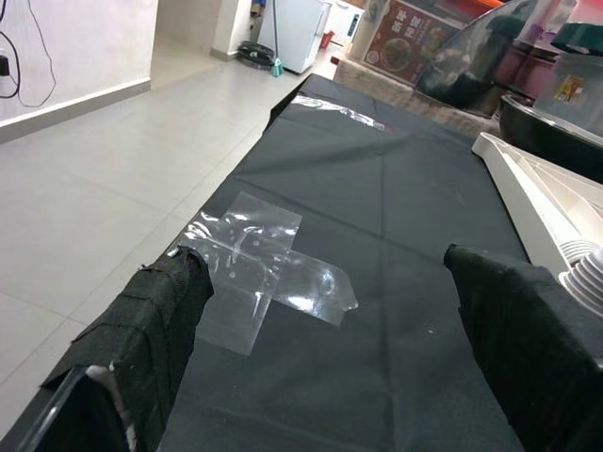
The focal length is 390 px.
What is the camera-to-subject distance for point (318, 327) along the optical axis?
241 millimetres

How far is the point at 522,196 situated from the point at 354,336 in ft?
1.22

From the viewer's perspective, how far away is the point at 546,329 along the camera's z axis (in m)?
0.07

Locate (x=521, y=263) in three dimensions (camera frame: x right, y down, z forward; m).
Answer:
(0.045, 0.008, 0.080)

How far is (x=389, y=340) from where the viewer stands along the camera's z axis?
25.1 centimetres

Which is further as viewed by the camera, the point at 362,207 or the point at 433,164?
the point at 433,164

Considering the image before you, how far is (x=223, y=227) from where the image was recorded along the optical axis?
29.0 centimetres

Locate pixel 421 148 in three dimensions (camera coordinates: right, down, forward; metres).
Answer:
(0.195, -0.130, 0.640)

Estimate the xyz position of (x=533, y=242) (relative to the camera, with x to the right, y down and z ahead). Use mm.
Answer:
(252, 18, 421)

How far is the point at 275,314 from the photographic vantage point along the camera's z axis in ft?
0.78

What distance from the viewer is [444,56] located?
1147mm

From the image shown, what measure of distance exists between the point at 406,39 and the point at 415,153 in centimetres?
72.9

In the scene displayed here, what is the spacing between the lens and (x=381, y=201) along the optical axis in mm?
417

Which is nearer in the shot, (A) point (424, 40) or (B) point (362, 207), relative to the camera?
(B) point (362, 207)

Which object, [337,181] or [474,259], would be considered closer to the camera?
[474,259]

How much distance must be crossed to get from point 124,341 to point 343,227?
29.3 cm

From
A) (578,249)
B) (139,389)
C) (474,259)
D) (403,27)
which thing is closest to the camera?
(139,389)

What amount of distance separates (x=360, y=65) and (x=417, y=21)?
20.2cm

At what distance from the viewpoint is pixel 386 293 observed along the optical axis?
11.46 inches

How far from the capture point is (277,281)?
0.859ft

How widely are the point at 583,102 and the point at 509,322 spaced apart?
102.7 cm

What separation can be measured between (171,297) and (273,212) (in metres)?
0.26

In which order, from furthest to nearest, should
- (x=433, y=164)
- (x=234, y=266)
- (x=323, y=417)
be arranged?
(x=433, y=164) > (x=234, y=266) > (x=323, y=417)
